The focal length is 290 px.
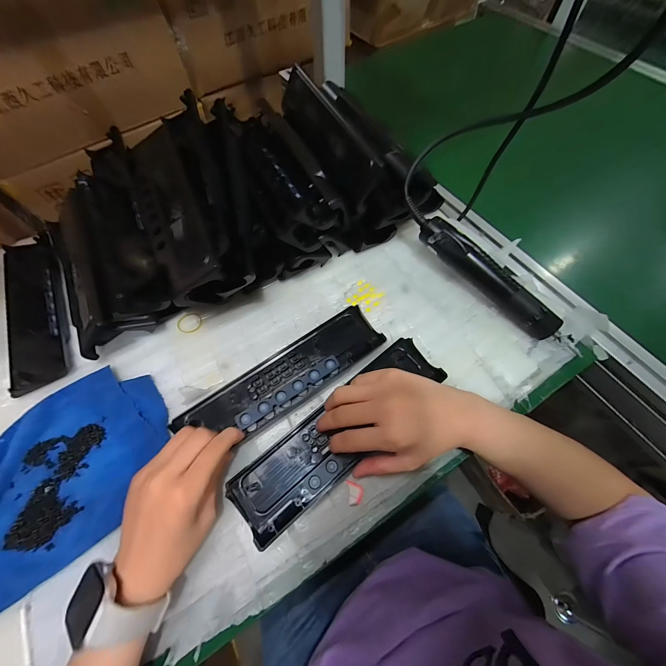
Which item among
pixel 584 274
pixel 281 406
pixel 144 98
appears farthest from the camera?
pixel 584 274

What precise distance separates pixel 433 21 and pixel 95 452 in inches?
63.06

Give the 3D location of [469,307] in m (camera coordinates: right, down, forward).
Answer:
(0.173, -0.033, 0.369)

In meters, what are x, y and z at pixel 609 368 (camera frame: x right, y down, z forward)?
(0.338, 0.044, 0.356)

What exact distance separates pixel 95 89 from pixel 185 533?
3.221 ft

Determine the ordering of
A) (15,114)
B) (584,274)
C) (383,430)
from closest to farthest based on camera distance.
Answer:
(383,430)
(15,114)
(584,274)

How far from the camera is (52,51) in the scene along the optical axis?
0.616m

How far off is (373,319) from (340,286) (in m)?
0.066

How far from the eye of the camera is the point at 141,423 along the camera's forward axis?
31.6cm

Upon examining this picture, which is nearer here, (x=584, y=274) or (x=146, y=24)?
(x=146, y=24)

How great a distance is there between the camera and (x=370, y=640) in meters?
0.303

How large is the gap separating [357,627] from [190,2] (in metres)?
1.212

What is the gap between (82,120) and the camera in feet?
2.341

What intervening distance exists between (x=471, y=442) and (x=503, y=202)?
1.566m

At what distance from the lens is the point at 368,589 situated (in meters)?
0.358

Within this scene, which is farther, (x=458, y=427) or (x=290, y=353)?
(x=290, y=353)

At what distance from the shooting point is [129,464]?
30.1 cm

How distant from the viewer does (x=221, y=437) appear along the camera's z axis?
26.6cm

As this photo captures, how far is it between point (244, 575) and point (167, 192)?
406mm

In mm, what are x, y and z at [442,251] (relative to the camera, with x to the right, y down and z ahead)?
(137, -102, 364)

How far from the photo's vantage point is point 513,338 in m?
0.354

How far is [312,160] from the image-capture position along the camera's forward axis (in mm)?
375

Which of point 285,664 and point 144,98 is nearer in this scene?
point 285,664
